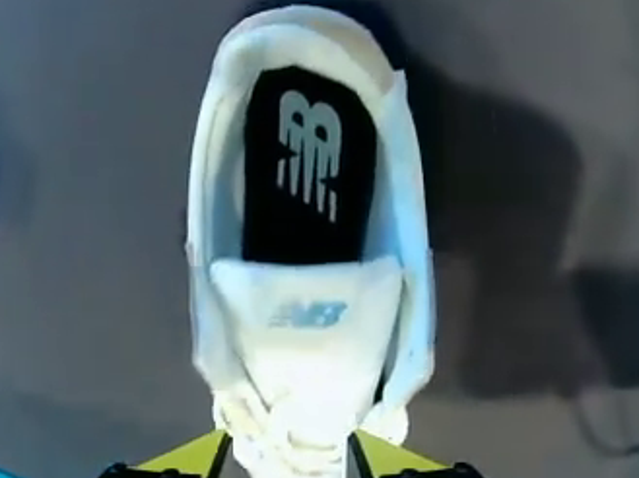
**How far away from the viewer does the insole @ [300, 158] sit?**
181 mm

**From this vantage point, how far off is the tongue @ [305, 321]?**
138 mm

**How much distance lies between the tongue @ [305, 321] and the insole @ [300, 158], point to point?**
77 mm

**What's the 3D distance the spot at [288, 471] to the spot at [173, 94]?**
215 mm

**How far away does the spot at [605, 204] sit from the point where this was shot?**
217 mm

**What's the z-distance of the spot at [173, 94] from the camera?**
222 mm

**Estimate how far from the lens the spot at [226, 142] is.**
147 mm

